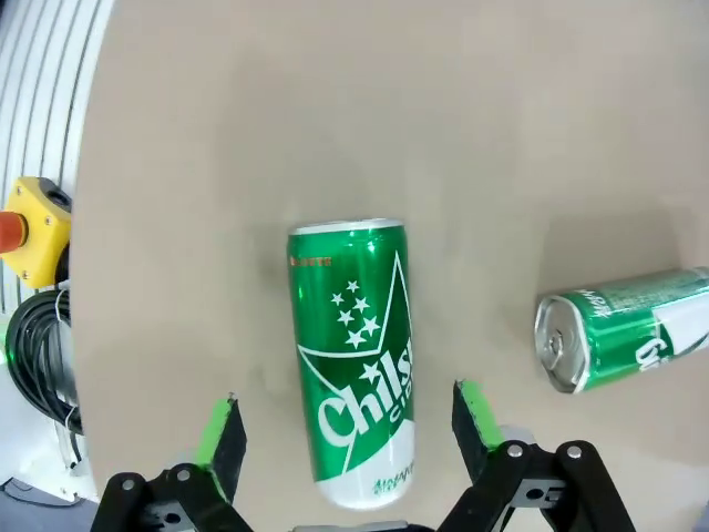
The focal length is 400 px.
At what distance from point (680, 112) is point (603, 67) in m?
0.077

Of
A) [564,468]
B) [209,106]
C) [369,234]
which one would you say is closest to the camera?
[564,468]

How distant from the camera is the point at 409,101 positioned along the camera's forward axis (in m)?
0.188

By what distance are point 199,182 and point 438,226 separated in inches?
4.85

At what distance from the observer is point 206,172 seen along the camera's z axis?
188 millimetres

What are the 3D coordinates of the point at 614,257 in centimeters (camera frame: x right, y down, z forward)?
(15.7, -1.0, 20.6)

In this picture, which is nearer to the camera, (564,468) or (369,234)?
(564,468)

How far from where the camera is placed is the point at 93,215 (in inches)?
7.35

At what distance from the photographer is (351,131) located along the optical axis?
7.45 inches

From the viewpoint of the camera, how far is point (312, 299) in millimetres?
154

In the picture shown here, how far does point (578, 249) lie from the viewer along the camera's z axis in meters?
0.204

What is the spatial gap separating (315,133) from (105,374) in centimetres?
18.2

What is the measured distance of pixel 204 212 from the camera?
191 millimetres

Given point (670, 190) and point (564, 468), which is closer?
point (564, 468)

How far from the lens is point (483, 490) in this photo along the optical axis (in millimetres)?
80

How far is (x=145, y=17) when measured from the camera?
6.75 inches

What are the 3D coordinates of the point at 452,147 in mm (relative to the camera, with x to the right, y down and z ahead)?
(50, -64, 193)

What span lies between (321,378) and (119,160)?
0.513ft

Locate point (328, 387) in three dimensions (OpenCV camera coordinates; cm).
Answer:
(-1.1, 4.6, 15.7)

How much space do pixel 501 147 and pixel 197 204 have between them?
160mm

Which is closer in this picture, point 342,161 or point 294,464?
point 342,161

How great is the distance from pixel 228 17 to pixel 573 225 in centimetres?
22.3

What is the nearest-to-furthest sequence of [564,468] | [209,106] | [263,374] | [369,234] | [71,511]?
[564,468]
[369,234]
[209,106]
[263,374]
[71,511]
